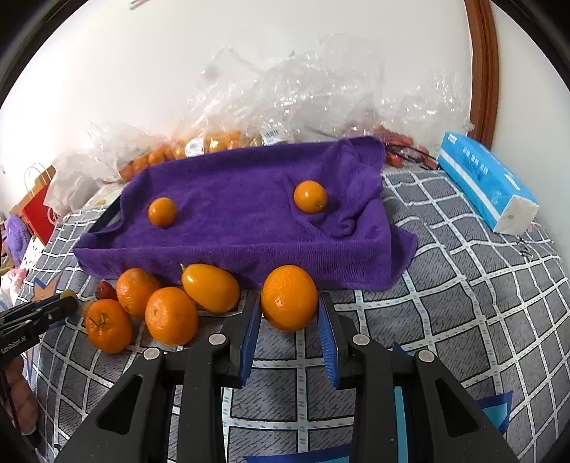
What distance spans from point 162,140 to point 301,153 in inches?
14.31

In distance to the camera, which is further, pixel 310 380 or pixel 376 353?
pixel 310 380

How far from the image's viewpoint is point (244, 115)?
0.357 metres

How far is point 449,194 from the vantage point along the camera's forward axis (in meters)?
0.209

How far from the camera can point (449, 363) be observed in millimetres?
95

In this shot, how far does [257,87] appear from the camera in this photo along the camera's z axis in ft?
1.082

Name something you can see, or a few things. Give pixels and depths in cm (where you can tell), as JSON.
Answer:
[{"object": "red paper bag", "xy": [35, 210]}, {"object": "orange", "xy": [289, 297], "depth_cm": 10.4}, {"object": "purple towel", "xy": [242, 227], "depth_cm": 20.9}, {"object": "blue tissue pack", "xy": [488, 185]}]

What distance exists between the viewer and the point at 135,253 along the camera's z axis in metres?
0.150

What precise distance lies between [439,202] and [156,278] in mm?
297

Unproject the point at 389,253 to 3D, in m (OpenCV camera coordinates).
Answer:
(0.067, 0.007, 0.137)

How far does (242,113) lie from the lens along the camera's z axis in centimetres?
35.5

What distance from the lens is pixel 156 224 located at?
0.699 feet

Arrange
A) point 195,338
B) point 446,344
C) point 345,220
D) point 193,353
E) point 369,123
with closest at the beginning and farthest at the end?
1. point 193,353
2. point 446,344
3. point 195,338
4. point 345,220
5. point 369,123

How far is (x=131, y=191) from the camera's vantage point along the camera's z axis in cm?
25.9

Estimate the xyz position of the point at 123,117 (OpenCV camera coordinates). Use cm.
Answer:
(-45.4, -34.4, 39.7)

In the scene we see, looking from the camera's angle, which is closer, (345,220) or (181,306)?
(181,306)

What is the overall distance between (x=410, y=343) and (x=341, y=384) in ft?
0.261

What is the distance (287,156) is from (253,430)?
0.989ft
